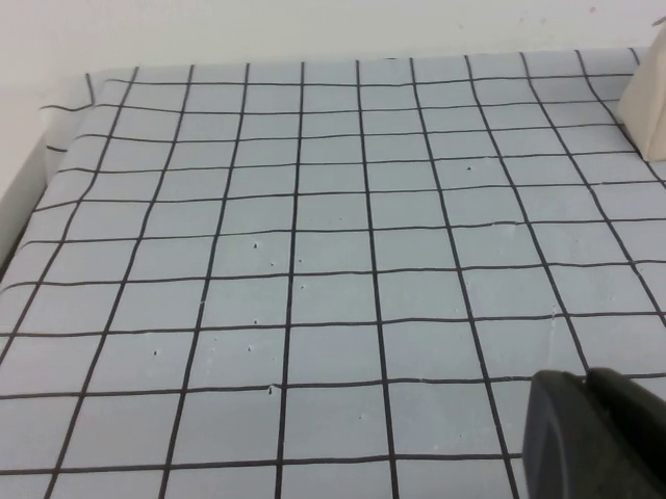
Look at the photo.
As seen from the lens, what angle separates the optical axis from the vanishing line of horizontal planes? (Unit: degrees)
41
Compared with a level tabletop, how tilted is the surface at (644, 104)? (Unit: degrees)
88
